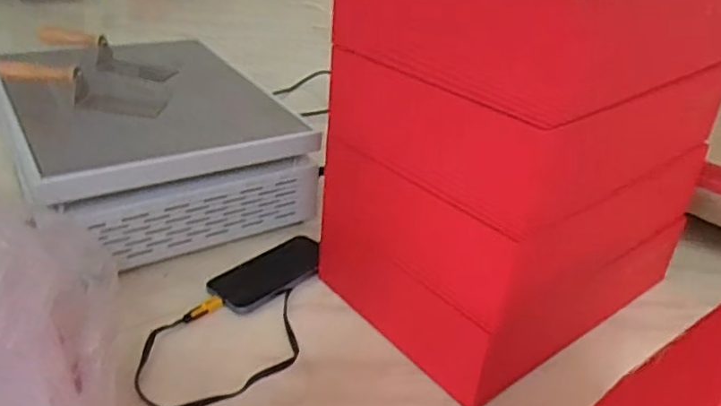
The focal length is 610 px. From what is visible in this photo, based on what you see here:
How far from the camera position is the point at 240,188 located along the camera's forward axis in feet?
2.361

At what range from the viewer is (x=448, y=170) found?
1.624 feet

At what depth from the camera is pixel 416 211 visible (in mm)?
541

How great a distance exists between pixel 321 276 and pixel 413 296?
0.146 m

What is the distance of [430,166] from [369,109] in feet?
0.262

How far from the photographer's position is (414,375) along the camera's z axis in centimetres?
59.4

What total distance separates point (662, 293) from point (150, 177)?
0.595 meters

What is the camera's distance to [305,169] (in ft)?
2.529

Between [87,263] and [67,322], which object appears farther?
[87,263]

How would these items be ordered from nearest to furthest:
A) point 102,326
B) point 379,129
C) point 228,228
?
point 102,326 < point 379,129 < point 228,228

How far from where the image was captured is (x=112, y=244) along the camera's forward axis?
0.650 metres

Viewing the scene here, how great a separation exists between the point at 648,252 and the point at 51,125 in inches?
27.43

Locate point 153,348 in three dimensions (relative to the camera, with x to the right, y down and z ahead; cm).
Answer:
(-19.3, 13.5, 58.3)

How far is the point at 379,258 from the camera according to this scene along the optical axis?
1.965 feet

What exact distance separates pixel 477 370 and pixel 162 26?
1.750 meters

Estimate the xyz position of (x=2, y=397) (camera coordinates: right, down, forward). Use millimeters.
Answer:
(-191, 103, 335)

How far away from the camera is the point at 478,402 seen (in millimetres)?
555

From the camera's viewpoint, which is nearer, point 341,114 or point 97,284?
point 97,284

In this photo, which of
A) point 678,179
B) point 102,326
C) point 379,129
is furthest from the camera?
point 678,179

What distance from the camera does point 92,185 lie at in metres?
0.612

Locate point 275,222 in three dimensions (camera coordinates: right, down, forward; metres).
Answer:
(-0.105, 0.024, 0.762)

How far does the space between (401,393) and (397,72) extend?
293 millimetres

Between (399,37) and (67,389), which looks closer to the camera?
(67,389)
